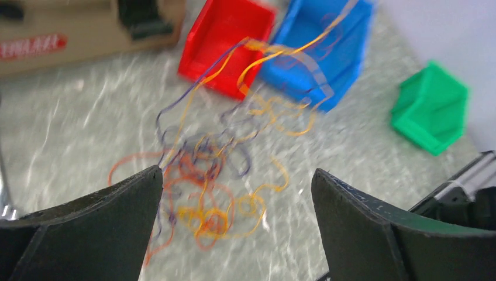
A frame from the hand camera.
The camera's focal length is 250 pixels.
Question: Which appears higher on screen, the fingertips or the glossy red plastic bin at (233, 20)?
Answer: the glossy red plastic bin at (233, 20)

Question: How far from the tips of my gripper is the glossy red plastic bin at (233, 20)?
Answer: 0.435 m

